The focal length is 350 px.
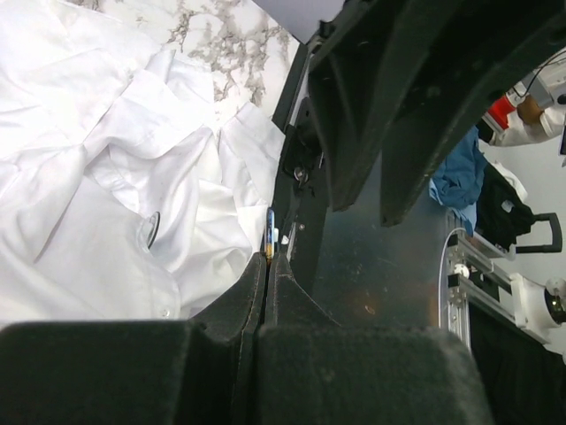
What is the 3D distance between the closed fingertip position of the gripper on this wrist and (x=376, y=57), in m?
0.106

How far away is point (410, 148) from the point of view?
18.8 cm

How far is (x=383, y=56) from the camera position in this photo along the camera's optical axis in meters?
0.142

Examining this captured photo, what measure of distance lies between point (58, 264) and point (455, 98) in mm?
327

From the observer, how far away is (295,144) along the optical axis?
2.061 feet

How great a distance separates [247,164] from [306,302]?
46.5 cm

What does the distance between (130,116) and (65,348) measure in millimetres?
436

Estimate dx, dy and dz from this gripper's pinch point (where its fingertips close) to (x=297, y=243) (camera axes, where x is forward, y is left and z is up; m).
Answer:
(0.417, -0.026, -0.024)

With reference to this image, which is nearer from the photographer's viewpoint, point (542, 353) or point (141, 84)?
point (141, 84)

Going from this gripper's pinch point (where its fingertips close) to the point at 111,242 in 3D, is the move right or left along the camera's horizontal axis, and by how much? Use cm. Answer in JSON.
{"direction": "left", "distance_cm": 13.7}

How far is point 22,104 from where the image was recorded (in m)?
0.368

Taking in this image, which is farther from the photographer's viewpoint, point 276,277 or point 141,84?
point 141,84

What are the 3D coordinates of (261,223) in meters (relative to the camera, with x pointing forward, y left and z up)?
(0.509, 0.035, -0.010)

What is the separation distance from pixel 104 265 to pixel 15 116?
20.4 cm

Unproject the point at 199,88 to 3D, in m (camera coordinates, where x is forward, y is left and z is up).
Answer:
(0.540, 0.134, 0.201)

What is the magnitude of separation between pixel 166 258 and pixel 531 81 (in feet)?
2.779

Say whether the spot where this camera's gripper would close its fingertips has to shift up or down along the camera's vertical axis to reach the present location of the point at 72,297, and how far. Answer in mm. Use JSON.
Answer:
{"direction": "down", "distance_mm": 38}

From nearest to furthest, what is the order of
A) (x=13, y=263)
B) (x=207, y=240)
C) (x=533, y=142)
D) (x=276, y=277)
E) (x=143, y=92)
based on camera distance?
1. (x=276, y=277)
2. (x=13, y=263)
3. (x=207, y=240)
4. (x=143, y=92)
5. (x=533, y=142)

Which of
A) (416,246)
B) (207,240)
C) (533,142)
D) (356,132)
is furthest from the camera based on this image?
(533,142)

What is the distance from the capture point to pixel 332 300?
22.53 inches

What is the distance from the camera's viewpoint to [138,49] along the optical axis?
1.629 ft

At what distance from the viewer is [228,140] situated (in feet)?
1.749

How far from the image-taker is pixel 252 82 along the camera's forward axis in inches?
24.77

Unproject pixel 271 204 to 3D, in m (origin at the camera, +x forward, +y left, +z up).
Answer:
(0.562, 0.022, 0.019)

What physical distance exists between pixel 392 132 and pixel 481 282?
85.2cm

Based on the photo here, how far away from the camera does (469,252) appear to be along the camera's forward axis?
867 millimetres

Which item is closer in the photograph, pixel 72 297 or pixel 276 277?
pixel 276 277
